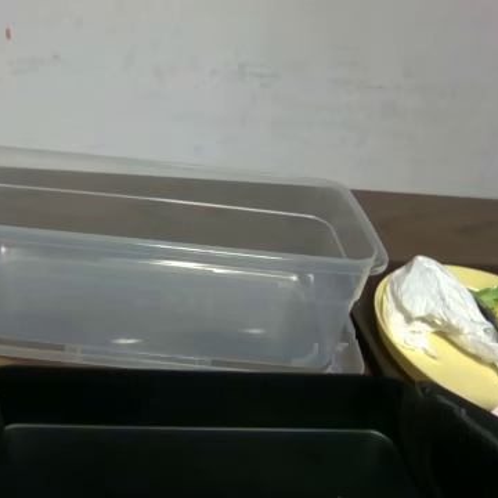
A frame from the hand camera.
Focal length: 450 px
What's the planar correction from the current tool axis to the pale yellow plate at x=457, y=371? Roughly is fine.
right by 8 inches, then down by 6 inches
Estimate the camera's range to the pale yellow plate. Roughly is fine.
13 inches
